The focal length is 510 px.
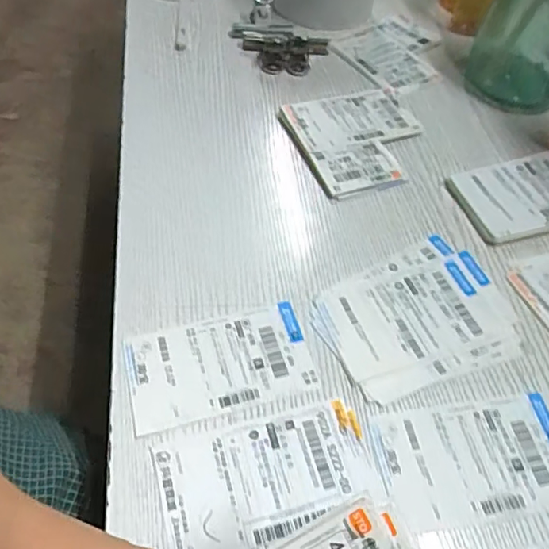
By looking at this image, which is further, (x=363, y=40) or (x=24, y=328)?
(x=24, y=328)

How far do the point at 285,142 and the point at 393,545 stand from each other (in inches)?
16.09

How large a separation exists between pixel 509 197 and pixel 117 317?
36.5 centimetres

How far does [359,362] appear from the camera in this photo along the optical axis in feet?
1.23

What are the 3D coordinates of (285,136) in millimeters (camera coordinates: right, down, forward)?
(11, -141, 527)

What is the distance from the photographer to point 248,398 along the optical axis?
14.04 inches

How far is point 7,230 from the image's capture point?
50.08 inches

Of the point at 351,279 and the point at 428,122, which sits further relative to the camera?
the point at 428,122

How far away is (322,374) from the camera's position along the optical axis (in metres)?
0.37

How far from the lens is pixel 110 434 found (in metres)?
0.33

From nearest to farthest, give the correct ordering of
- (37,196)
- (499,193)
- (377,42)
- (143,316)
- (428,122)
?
(143,316) < (499,193) < (428,122) < (377,42) < (37,196)

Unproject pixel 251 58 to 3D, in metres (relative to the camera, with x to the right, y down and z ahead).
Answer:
(-0.028, -0.258, 0.612)

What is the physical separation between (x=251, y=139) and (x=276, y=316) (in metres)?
0.21

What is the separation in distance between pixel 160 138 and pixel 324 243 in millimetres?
208

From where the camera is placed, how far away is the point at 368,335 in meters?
0.39

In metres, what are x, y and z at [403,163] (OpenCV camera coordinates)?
(0.127, -0.110, 0.506)

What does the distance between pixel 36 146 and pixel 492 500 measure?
1508 mm

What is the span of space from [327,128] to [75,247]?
3.002 ft

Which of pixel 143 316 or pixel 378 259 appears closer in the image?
pixel 143 316

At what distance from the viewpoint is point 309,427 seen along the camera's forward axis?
346mm

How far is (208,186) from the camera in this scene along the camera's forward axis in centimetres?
48.3

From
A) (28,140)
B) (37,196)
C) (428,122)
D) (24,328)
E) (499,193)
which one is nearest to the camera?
(499,193)

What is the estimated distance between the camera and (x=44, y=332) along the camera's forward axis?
111.4cm
